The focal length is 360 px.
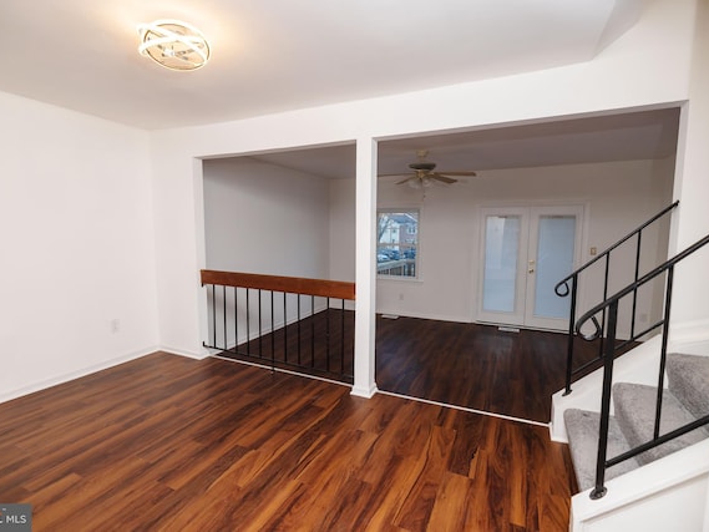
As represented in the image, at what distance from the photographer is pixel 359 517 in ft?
5.76

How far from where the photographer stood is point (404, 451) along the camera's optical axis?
229cm

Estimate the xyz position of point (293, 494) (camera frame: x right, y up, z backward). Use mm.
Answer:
(-324, -1206, -1895)

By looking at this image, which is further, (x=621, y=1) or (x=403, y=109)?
(x=403, y=109)

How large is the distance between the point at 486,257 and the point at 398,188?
184 centimetres

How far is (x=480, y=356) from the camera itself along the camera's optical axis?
13.8 feet

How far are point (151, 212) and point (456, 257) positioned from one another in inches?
173

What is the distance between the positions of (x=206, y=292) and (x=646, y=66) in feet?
13.1

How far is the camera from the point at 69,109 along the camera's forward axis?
3.06m

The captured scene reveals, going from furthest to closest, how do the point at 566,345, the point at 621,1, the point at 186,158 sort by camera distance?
1. the point at 566,345
2. the point at 186,158
3. the point at 621,1

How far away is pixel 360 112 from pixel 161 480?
280cm

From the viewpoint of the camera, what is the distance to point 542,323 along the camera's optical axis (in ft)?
18.0

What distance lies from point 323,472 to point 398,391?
1257mm

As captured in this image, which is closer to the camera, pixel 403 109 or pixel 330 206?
pixel 403 109

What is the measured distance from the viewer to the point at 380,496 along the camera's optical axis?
6.25 feet

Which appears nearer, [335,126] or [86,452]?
[86,452]

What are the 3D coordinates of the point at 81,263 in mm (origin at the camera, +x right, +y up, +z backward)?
(-2525, 23, -3256)

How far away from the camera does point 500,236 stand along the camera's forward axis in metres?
5.68

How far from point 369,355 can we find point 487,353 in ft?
6.48

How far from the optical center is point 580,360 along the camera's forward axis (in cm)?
416

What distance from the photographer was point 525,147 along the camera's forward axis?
160 inches

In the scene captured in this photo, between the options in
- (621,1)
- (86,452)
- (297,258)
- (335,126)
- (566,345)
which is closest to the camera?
(621,1)

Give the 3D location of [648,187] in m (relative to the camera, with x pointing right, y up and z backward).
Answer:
(3.84, 1.03, -4.83)
